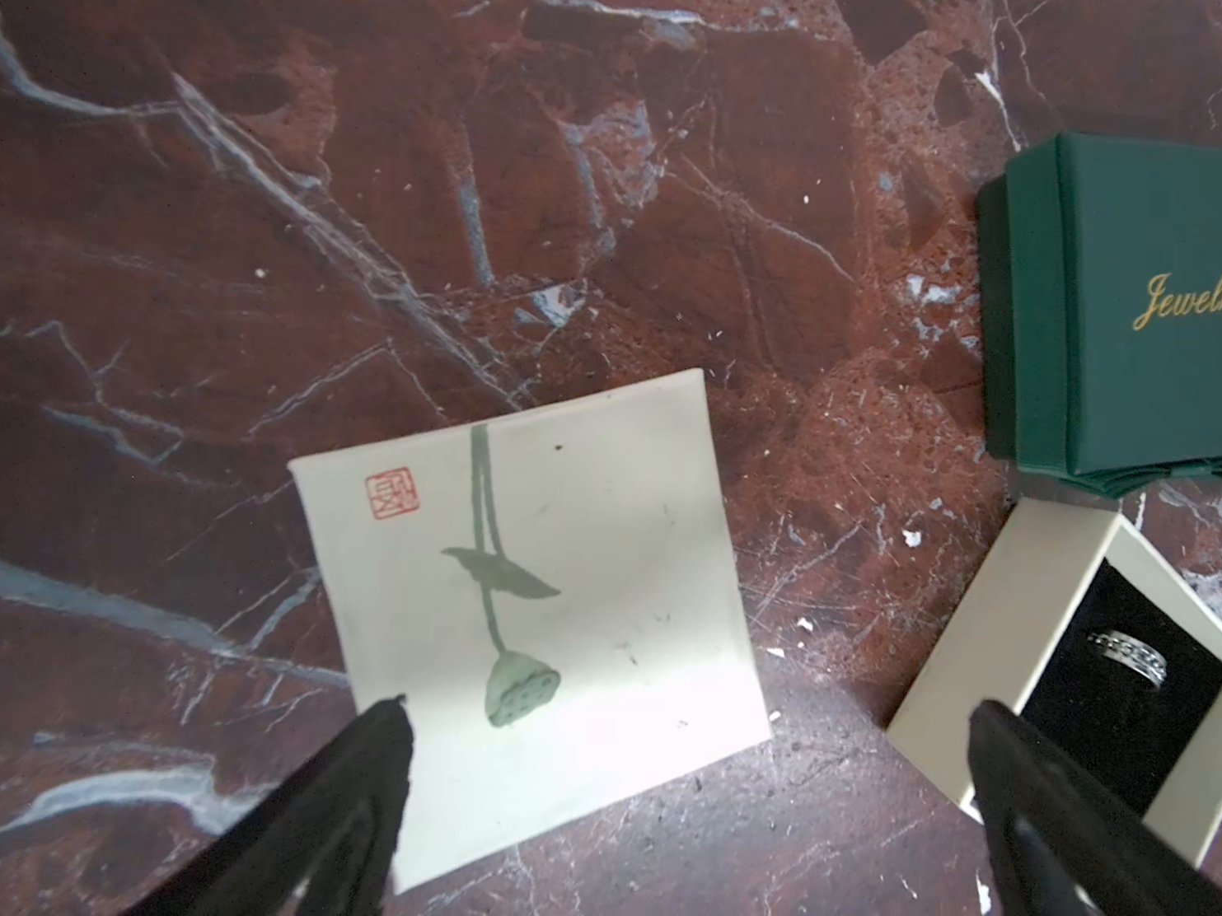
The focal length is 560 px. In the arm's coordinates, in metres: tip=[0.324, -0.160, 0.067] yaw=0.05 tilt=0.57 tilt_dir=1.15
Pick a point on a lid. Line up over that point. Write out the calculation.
Lid: at (540, 613)
Spot straight below the gripper: (653, 657)
Offset right in the picture ~ -0.025 m
Offset up in the picture ~ 0.011 m
Picture right, in the arm's axes = (cos(yaw), sin(yaw)) = (cos(0.05), sin(0.05)) = (0.999, 0.050)
Picture up, in the arm's axes = (-sin(yaw), cos(yaw)) = (-0.050, 0.999)
Move = offset right * picture right + offset up * picture up = -0.025 * (0.999, 0.050) + 0.011 * (-0.050, 0.999) = (-0.026, 0.010) m
Goal = tip + move = (0.324, -0.160) + (-0.026, 0.010) = (0.298, -0.150) m
Distance to move = sqrt((-0.026)**2 + 0.010**2) = 0.028 m
Lined up already (within 0.02 m)? 0.028 >= 0.02, so no
